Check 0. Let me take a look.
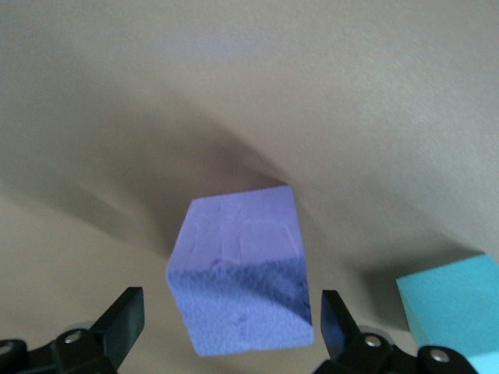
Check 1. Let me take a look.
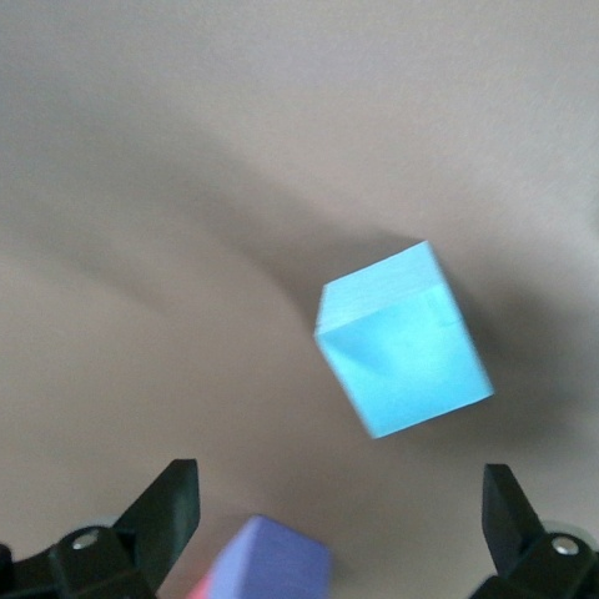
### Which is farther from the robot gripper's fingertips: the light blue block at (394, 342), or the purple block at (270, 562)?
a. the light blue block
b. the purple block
b. the purple block

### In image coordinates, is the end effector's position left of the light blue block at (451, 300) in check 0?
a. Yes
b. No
a. Yes

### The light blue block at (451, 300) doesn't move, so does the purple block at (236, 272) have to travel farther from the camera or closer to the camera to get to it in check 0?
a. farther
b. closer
a. farther

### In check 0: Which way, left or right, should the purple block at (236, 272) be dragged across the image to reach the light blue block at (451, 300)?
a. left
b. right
b. right

